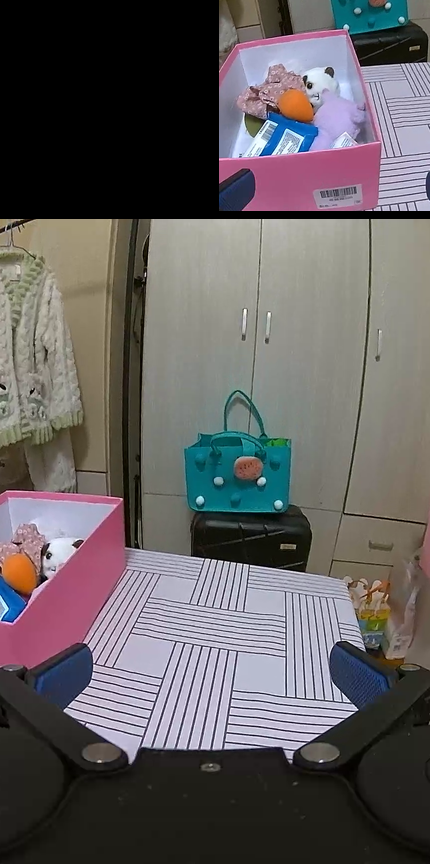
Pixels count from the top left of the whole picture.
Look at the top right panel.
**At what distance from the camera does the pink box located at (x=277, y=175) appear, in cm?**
24.3 cm.

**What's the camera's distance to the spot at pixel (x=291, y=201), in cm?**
27.2 cm.

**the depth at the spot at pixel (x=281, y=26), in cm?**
143.4 cm.

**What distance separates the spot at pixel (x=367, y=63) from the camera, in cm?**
104.3 cm.

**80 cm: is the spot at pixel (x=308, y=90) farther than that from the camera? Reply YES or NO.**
NO.

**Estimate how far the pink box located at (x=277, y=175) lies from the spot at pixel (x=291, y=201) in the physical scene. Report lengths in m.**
0.048 m.

